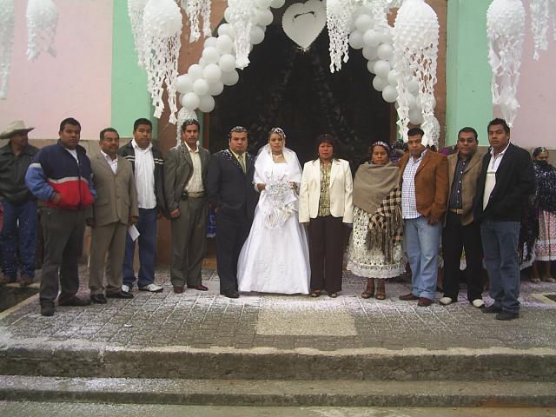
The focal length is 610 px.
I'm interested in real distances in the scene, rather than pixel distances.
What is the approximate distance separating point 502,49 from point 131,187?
393cm

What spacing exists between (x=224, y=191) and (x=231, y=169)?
25cm

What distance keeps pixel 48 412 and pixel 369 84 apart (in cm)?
675

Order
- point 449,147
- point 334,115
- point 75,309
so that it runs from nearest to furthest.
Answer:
1. point 75,309
2. point 449,147
3. point 334,115

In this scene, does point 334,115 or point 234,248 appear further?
point 334,115

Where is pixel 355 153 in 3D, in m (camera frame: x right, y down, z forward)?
(1.13, -0.80, 8.91)

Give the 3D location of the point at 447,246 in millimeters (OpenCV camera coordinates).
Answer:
(1732, 385, 6246)

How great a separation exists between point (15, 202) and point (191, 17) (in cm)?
286

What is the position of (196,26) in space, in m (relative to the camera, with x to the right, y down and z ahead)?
(-0.86, -1.92, 6.45)

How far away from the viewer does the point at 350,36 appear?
7281 millimetres

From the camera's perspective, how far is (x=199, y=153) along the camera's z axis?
22.1ft

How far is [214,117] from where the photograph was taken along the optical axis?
894 cm

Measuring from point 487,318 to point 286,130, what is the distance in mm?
4789

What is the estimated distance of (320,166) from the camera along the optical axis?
6.59m

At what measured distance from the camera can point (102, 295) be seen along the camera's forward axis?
6.09 meters

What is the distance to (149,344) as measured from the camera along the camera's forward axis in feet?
15.5

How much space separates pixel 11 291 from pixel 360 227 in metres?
3.98

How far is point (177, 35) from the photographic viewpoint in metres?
6.45

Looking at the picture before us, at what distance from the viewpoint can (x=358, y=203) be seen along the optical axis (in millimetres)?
6391

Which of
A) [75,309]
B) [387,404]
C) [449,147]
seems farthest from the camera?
[449,147]

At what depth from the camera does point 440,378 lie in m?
4.55

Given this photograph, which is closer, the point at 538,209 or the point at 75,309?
the point at 75,309

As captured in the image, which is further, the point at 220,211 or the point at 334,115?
the point at 334,115
